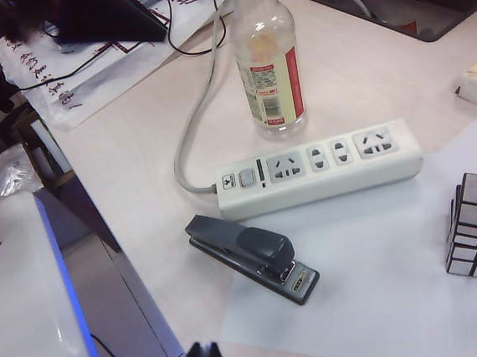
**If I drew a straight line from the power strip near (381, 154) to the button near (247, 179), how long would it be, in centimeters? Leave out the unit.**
12.9

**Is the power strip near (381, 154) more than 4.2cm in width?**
yes

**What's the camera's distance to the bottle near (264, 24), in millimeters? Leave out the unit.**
349

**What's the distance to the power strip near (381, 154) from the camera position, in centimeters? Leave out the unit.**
35.7

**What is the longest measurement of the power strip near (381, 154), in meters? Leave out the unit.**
0.194

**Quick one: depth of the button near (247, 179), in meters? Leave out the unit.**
0.379

